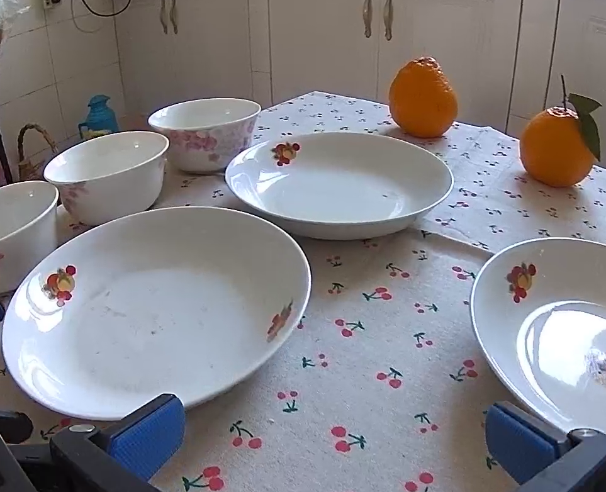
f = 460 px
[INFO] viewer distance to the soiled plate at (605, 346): 23.7 centimetres.
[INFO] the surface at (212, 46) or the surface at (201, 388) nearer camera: The surface at (201, 388).
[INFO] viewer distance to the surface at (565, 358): 23.2 centimetres.
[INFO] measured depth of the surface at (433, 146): 51.0 centimetres.
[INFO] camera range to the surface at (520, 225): 36.8 centimetres.
